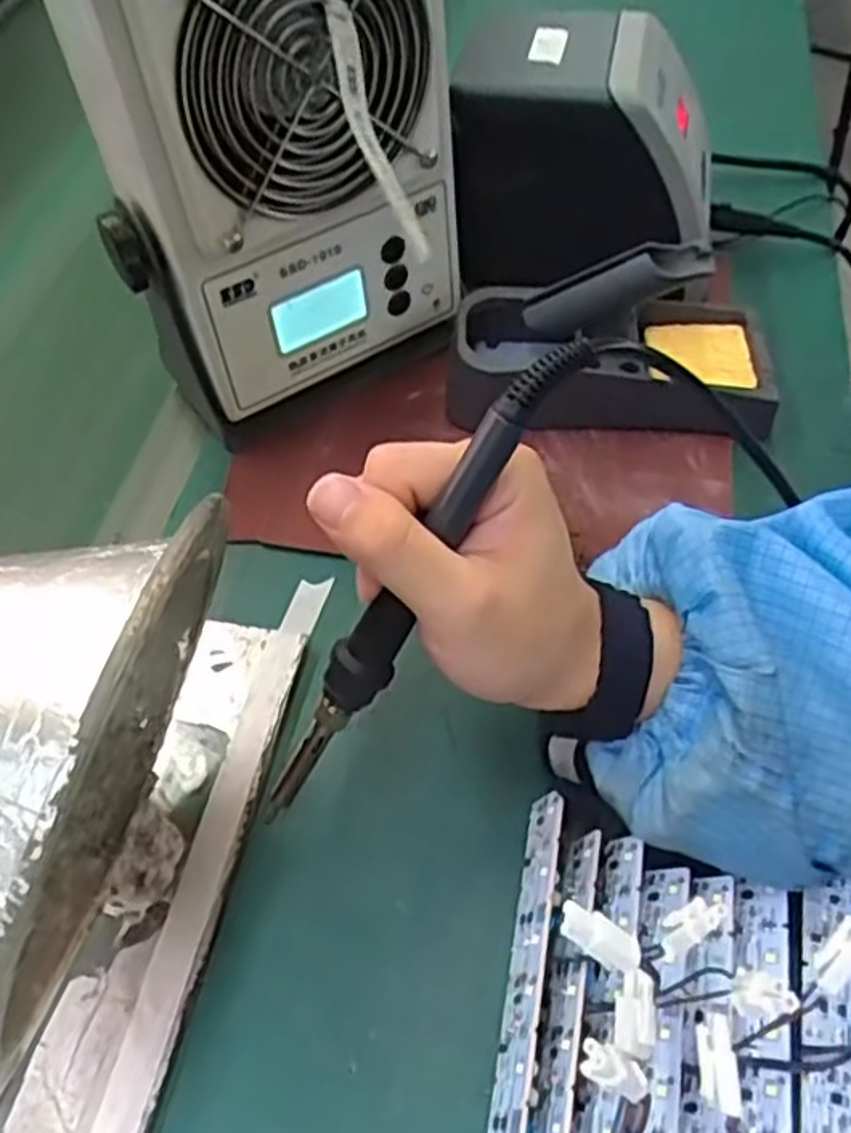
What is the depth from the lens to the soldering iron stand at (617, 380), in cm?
46.5
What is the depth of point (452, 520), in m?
0.286
